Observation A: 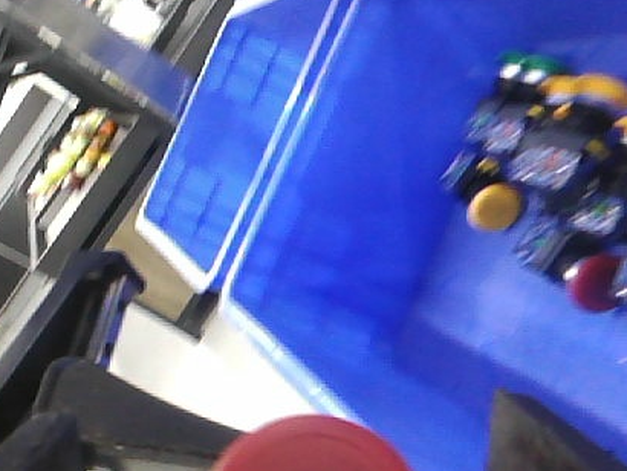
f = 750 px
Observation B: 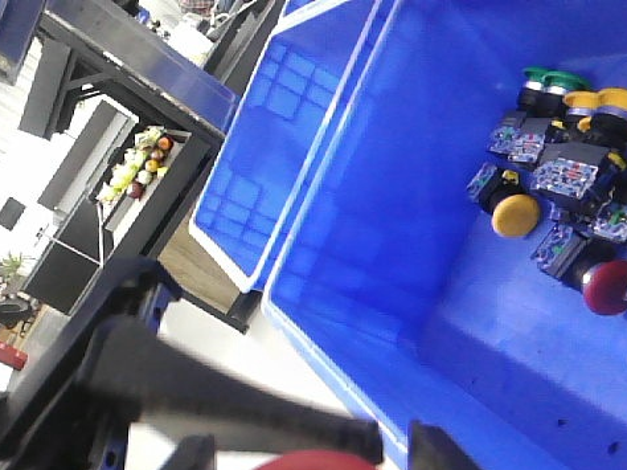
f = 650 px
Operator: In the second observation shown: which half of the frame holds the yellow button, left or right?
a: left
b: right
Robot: b
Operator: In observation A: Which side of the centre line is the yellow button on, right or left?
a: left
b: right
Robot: b
